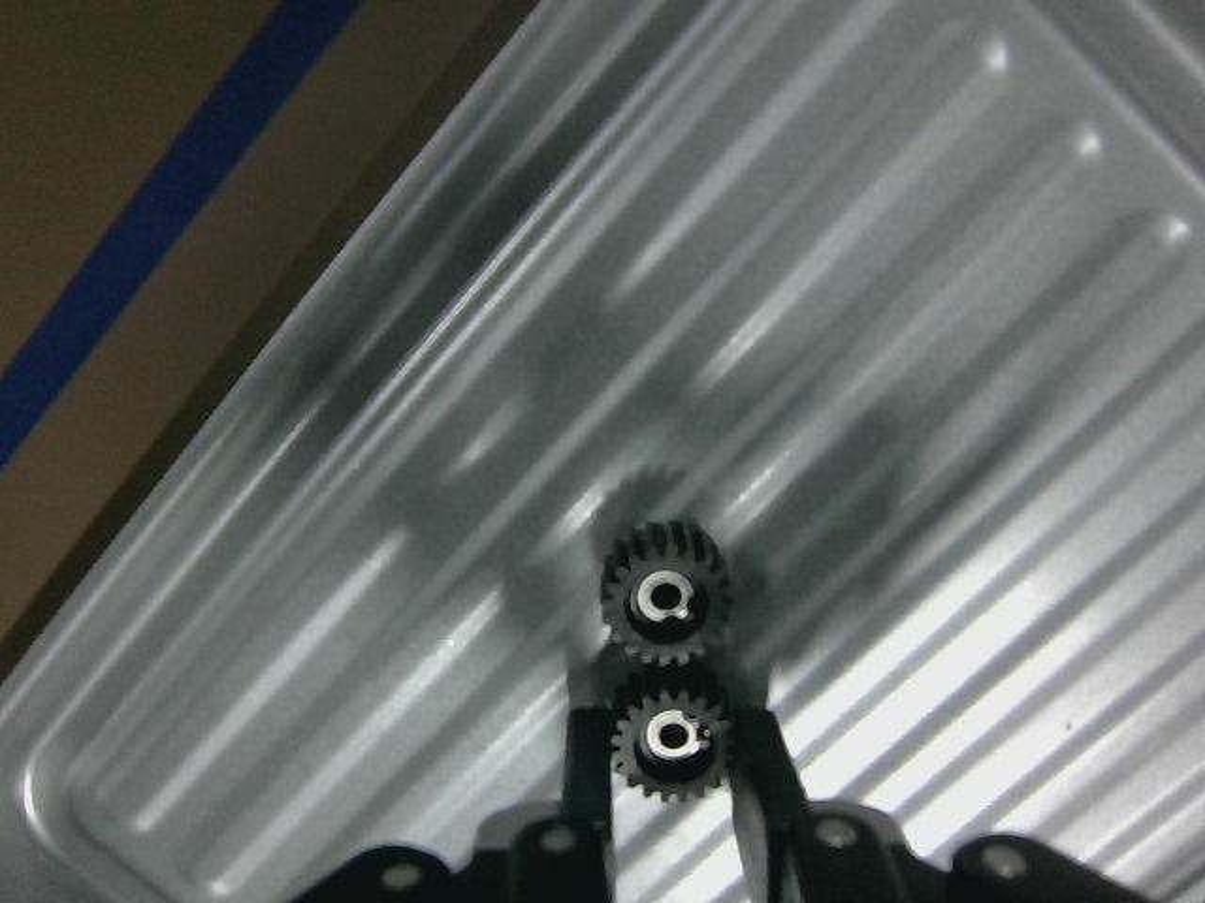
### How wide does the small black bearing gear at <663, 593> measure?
2.0 cm

